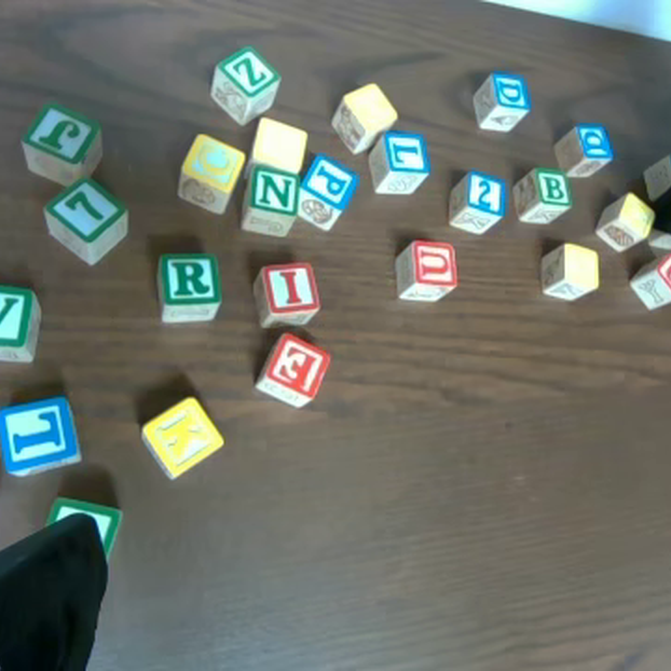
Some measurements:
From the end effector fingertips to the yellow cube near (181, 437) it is nine inches.
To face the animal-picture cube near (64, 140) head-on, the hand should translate seven inches to the left and one inch up.
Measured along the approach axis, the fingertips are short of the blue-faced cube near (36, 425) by six inches.
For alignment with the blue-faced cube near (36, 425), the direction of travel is left.
